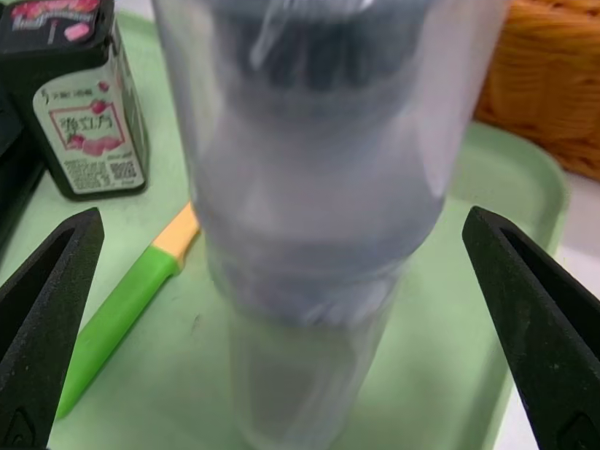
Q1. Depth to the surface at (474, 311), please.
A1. I'd say 191 mm.

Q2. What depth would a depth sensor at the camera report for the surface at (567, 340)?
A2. Approximately 83 mm.

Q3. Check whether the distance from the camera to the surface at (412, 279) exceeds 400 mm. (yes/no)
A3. no

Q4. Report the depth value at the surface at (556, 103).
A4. 208 mm.

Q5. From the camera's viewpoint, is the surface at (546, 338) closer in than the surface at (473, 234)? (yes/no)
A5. yes

